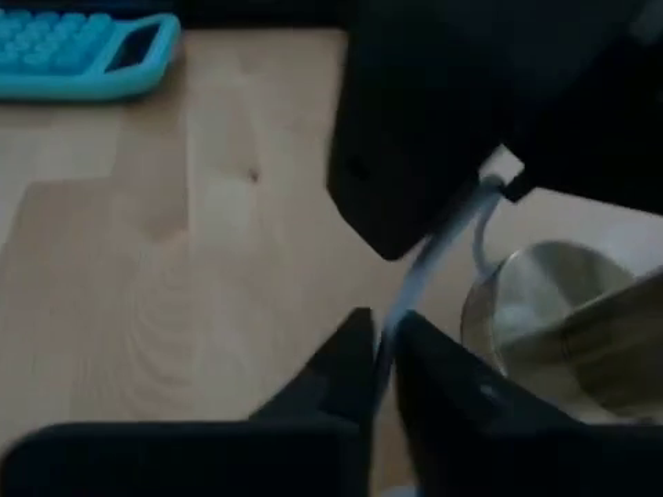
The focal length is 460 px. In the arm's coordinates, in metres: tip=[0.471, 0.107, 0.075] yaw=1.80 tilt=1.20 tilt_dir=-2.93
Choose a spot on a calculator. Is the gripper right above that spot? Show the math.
Calculator: pixel (47, 55)
Going straight down, the gripper lands at: (385, 330)
Error right in the image ≈ -0.207 m
Error up in the image ≈ 0.240 m
Image right, in the arm's axes = (cos(yaw), sin(yaw)) = (cos(1.80), sin(1.80)) = (-0.227, 0.974)
Image up, in the arm's axes = (-sin(yaw), cos(yaw)) = (-0.974, -0.227)
Move = error right × image right + error up × image up = -0.207 × (-0.227, 0.974) + 0.240 × (-0.974, -0.227) = (-0.187, -0.256) m
Goal = tip + move = (0.471, 0.107) + (-0.187, -0.256) = (0.284, -0.149) m
Length of the move = √((-0.187)² + (-0.256)²) = 0.317 m
Lined up (within 0.02 m)? 0.317 ≥ 0.02, so no
